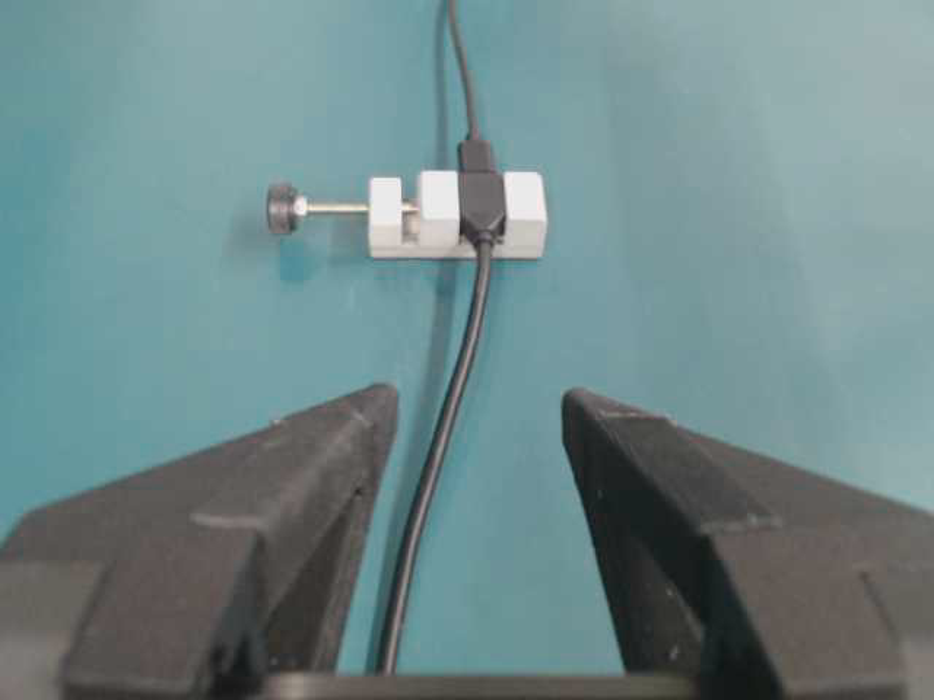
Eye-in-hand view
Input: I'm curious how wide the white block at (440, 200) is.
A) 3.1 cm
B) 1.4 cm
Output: B
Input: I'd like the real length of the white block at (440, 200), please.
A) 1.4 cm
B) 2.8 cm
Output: B
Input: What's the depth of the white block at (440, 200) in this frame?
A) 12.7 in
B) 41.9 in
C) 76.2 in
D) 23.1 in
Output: A
